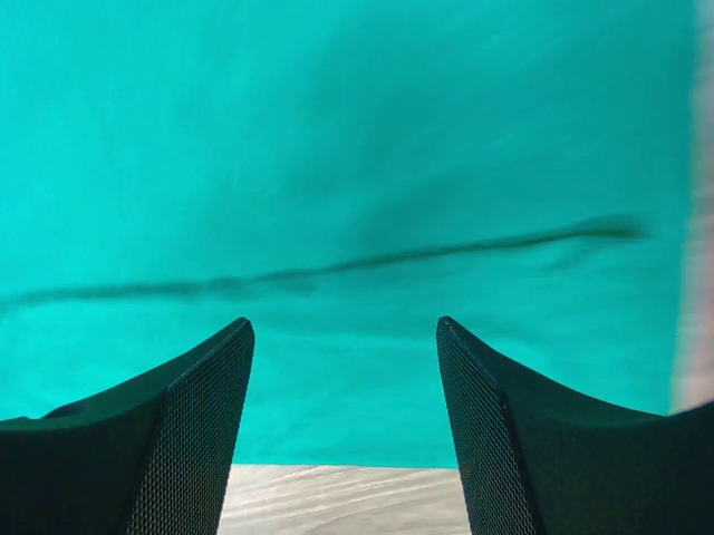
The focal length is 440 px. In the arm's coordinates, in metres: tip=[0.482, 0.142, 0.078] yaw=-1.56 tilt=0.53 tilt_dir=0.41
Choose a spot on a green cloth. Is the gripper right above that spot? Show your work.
Green cloth: pixel (190, 142)
Where the gripper would land: (375, 265)
Offset right in the image ≈ -0.083 m
Offset up in the image ≈ 0.055 m
Image right, in the arm's axes = (cos(yaw), sin(yaw)) = (cos(-1.56), sin(-1.56)) = (0.011, -1.000)
Image up, in the arm's axes = (-sin(yaw), cos(yaw)) = (1.000, 0.011)
Move = offset right × image right + offset up × image up = -0.083 × (0.011, -1.000) + 0.055 × (1.000, 0.011) = (0.054, 0.084) m
Goal = tip + move = (0.482, 0.142) + (0.054, 0.084) = (0.536, 0.226) m
Distance to move = √(0.054² + 0.084²) = 0.100 m
Lined up (within 0.02 m)? 0.100 ≥ 0.02, so no
